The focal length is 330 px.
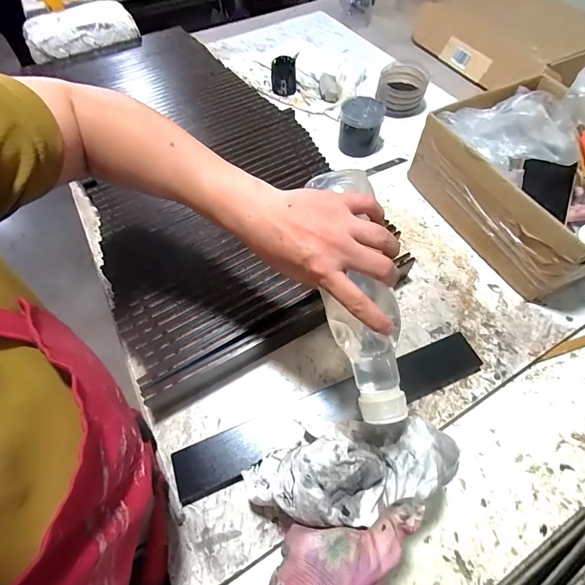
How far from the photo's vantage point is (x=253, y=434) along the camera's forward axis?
0.40m

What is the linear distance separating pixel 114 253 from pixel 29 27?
0.80 meters

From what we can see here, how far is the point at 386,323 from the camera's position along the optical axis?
266 millimetres

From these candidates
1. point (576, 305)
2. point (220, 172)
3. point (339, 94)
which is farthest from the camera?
point (339, 94)

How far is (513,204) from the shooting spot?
0.44 m

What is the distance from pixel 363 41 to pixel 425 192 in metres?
0.67

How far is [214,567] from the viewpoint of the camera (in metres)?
0.33

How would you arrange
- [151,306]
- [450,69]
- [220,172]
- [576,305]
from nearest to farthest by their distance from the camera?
1. [220,172]
2. [151,306]
3. [576,305]
4. [450,69]

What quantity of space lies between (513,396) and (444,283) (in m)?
0.18

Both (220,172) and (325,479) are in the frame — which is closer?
(325,479)

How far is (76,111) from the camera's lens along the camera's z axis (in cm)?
28.6

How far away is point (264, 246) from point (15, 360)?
182mm

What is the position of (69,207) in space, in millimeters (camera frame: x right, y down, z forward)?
(-423, -161, 625)

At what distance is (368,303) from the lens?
0.26m

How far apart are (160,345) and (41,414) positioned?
0.702 ft

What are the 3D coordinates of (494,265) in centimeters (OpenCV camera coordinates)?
(31.7, -4.3, 51.8)

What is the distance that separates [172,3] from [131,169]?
267.4 cm

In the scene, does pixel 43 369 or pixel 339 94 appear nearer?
pixel 43 369

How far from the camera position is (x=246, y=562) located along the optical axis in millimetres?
335

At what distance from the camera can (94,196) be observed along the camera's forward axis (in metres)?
0.55

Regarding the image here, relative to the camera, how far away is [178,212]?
0.53 metres

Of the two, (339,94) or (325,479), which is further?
(339,94)

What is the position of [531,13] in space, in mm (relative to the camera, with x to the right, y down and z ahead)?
(605, -706, 833)
